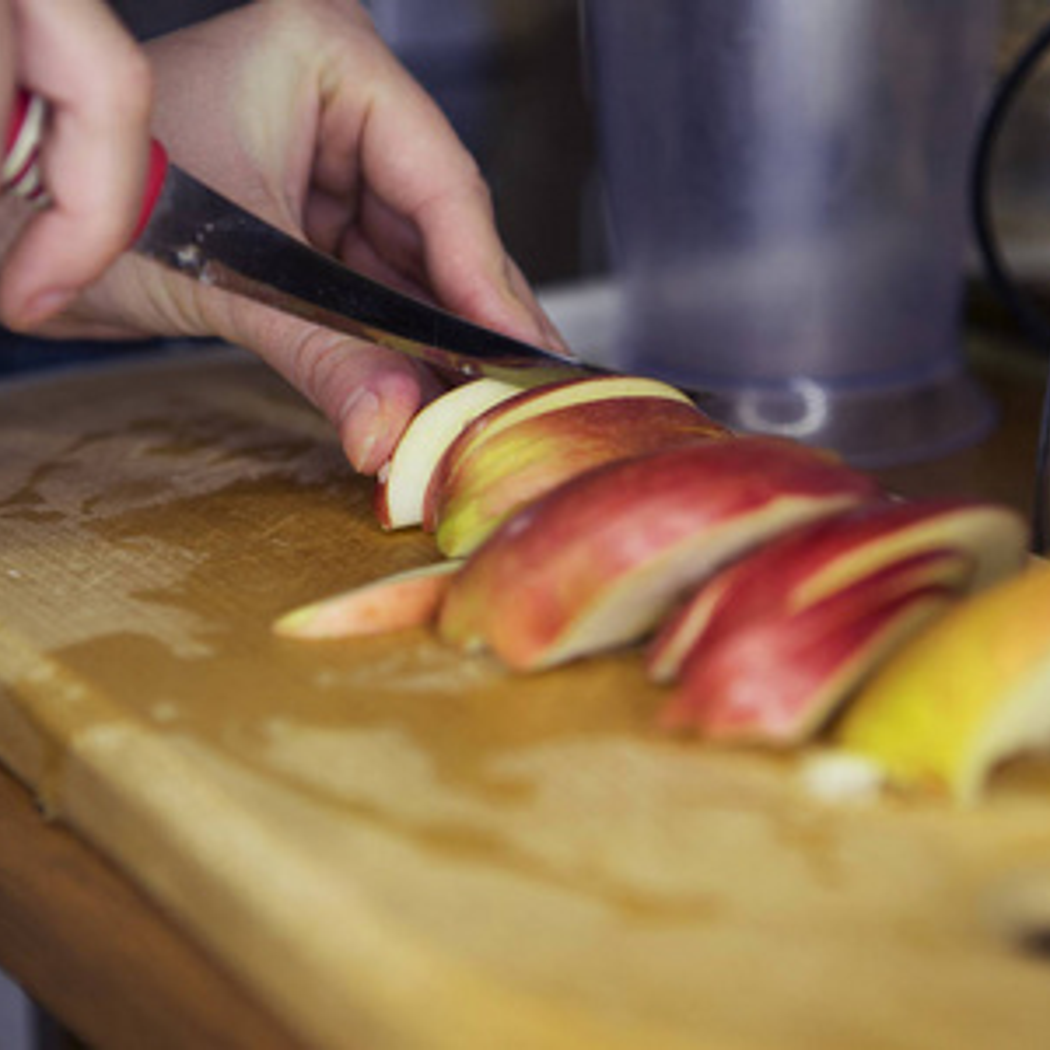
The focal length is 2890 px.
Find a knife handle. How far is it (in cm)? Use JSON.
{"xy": [33, 159], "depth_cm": 50.3}
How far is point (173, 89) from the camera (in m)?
0.634
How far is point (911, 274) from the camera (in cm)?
69.0
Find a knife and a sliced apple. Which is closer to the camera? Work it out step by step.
Knife: at (285, 264), depth ≈ 55.7 cm
Sliced apple: at (635, 544), depth ≈ 49.0 cm
Depths: 49.0 < 55.7
Closer to the camera: sliced apple
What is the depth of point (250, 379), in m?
0.679
